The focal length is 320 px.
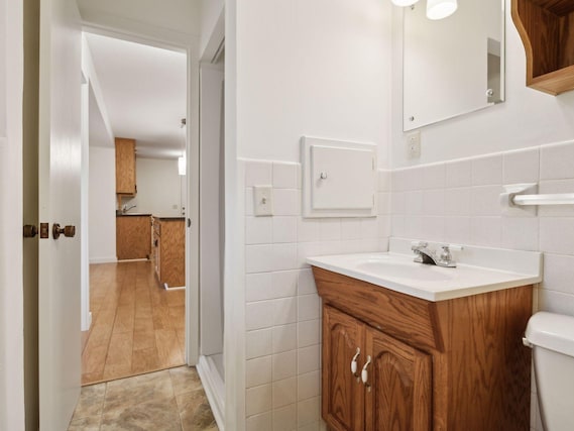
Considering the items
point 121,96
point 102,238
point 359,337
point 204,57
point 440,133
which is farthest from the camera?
point 102,238

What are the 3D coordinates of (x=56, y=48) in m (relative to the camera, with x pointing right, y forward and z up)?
(-0.90, 1.30, 0.65)

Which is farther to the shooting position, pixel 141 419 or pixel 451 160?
pixel 141 419

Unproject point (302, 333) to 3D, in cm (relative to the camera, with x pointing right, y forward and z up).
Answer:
(6, 133, -49)

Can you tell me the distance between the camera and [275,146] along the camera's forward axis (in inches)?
50.4

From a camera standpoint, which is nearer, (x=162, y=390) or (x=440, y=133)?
(x=440, y=133)

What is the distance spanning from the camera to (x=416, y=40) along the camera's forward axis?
1.40 meters

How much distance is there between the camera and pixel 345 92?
142cm

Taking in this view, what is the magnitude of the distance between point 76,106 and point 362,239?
156 centimetres

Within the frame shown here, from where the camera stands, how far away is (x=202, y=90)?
2.09 m

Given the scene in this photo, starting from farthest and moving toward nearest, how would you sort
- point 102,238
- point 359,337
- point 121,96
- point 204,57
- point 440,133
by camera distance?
point 102,238 > point 121,96 > point 204,57 > point 440,133 > point 359,337

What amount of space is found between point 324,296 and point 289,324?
0.18 metres

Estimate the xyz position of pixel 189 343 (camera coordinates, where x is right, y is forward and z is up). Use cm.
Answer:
(-62, 209, -82)

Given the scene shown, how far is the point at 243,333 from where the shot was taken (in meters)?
1.23

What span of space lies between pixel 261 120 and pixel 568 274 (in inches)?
44.0

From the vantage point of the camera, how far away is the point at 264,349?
1258 mm

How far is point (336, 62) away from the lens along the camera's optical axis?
4.57 ft

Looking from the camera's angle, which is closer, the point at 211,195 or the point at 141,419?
the point at 141,419

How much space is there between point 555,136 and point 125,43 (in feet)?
10.3

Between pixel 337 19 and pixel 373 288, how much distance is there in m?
1.15

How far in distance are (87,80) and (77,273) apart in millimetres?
1825

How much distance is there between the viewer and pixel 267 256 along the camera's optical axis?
1.26 meters

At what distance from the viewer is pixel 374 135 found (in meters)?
1.49
